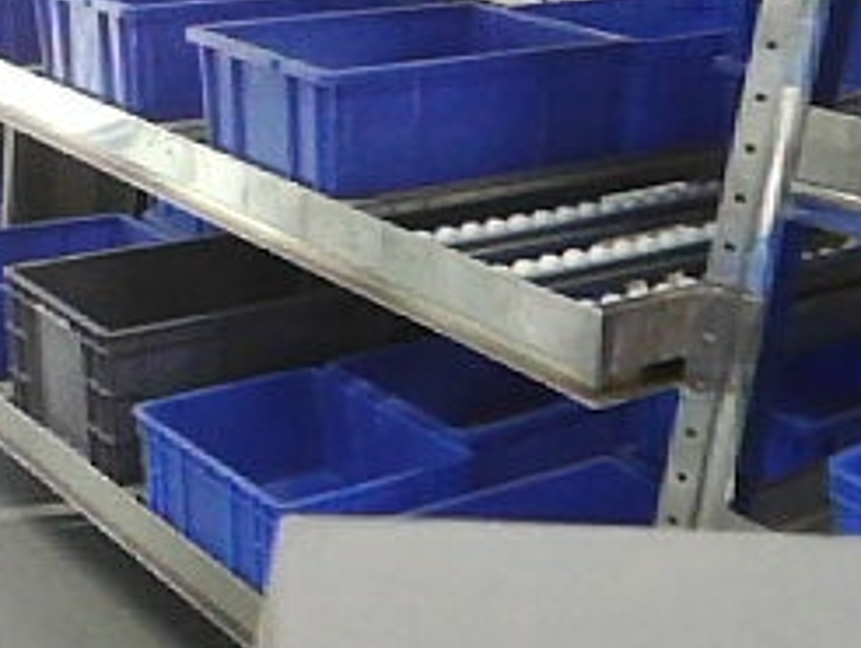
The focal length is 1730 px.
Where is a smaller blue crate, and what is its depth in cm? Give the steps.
Location: (306, 443)
Endpoints: (153, 505), (458, 439)
Size in the image = sqrt((458 - 153)**2 + (505 - 439)**2) = 312 px
Real size ~ 44.5 cm
Distance = focal length * real size / size in the image = 1730 * 44.5 / 312 = 246.7 cm
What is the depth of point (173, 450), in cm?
238.3
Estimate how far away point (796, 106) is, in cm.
162.2
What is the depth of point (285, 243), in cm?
210.6
